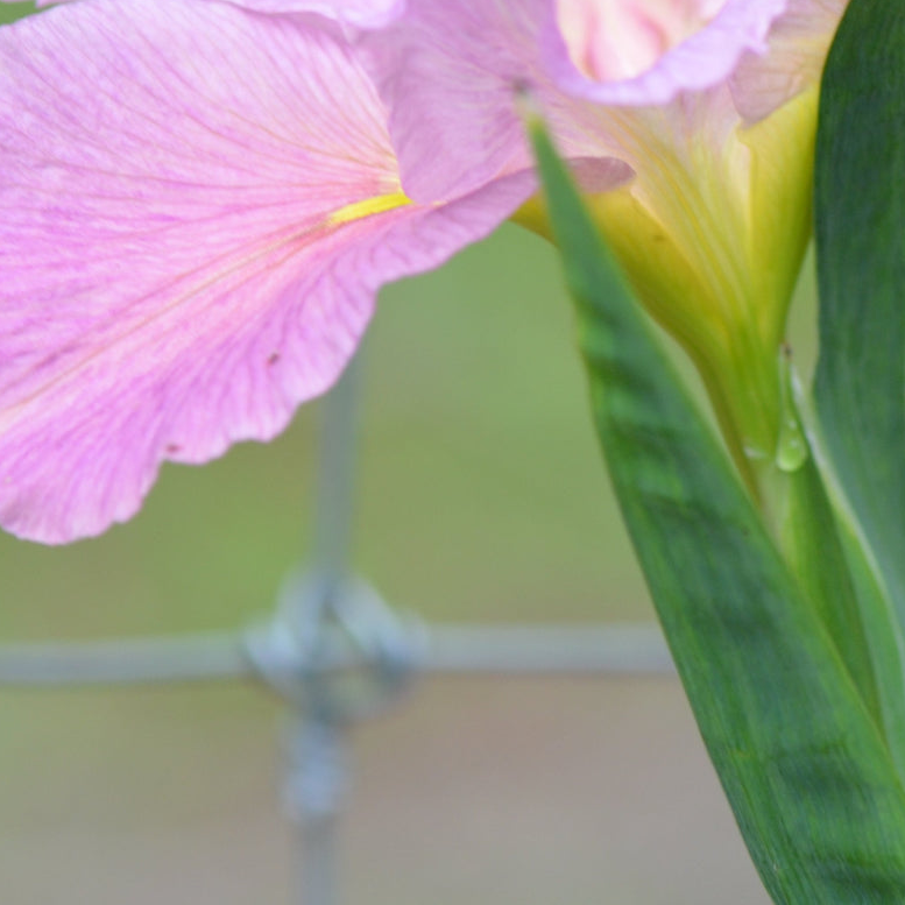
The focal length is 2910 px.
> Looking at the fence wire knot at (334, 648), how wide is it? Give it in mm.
Looks like 21 millimeters.
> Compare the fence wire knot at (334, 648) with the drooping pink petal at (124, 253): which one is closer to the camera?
That's the drooping pink petal.
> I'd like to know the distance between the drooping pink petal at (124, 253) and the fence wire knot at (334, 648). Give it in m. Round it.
Best guess: 0.16 meters.
